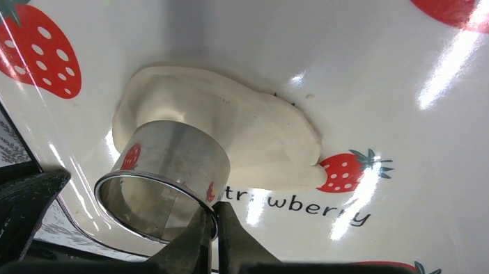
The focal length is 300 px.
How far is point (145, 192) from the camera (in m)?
0.16
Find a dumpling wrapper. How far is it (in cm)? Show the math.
Position in the image: (262, 131)
Edge pixels: (122, 98), (318, 157)
Size in pixels = √((318 − 122)² + (157 − 98)²) = 205 px
True size ≈ 11.1 cm
Depth = focal length × true size / size in pixels = 300 × 11.1 / 205 = 16.2 cm
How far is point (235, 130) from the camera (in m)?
0.16
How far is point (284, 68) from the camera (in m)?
0.14
